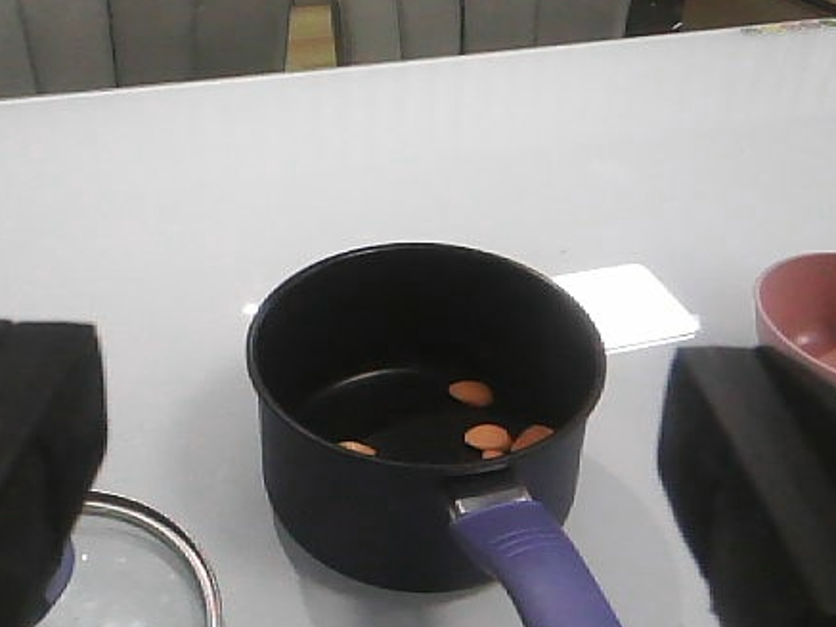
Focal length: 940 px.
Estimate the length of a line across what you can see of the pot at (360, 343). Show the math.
Actual size ≈ 14.5 cm
Edges: (268, 492), (581, 451)
Size in the image = √((581 − 268)² + (492 − 451)²) = 316 px
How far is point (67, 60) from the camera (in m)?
1.306
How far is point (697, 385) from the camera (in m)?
0.099
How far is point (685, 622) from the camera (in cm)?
41.0
